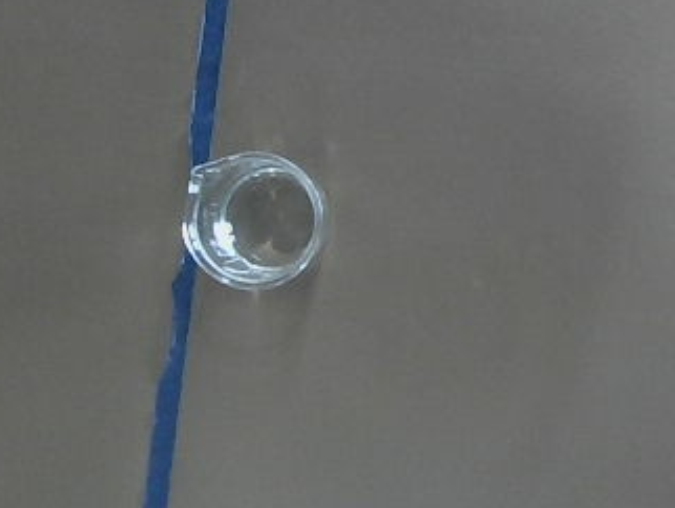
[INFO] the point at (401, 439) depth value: 0.413 m
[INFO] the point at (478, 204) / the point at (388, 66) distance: 0.070 m
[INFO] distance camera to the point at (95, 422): 0.423 m
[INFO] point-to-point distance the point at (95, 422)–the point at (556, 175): 0.218 m
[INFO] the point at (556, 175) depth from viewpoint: 0.402 m
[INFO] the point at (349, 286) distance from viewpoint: 0.411 m
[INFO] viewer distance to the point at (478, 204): 0.405 m
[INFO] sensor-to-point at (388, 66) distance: 0.405 m
